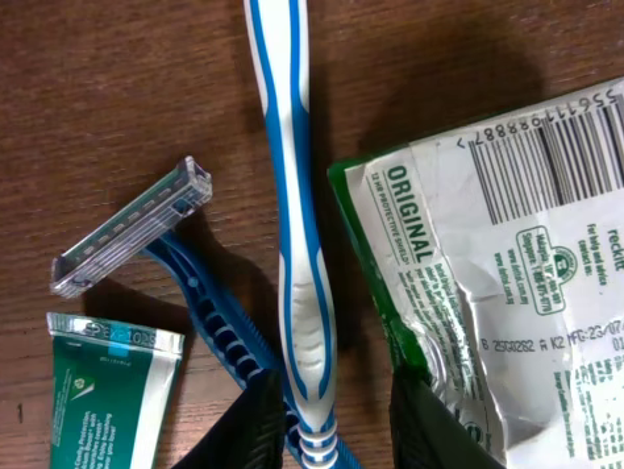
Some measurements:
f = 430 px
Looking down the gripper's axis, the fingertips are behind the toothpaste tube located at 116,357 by 1.5 cm.
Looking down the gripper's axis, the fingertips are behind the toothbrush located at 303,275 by 0.8 cm.
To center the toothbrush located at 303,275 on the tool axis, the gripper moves 0.7 cm left and 2.4 cm up.
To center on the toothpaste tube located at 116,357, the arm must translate left.
